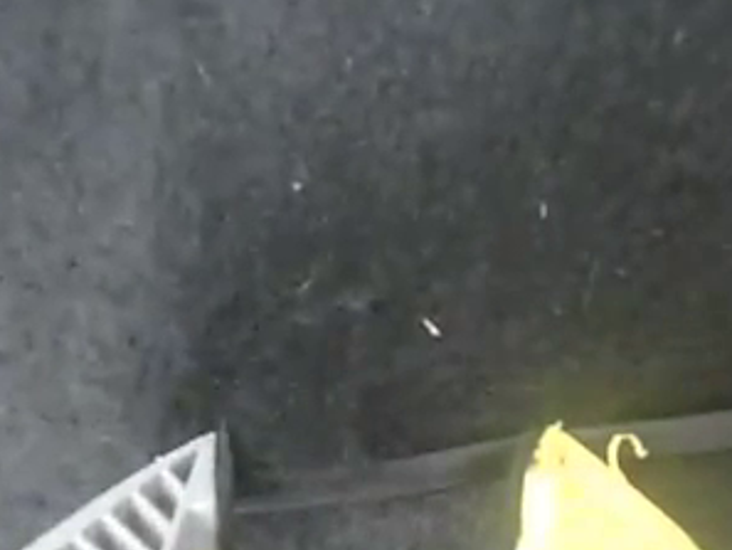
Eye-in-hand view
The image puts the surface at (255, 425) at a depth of 11.8cm.
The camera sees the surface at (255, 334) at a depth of 11.5cm.
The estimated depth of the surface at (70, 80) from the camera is 10.7cm.
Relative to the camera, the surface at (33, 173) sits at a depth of 10.9cm.
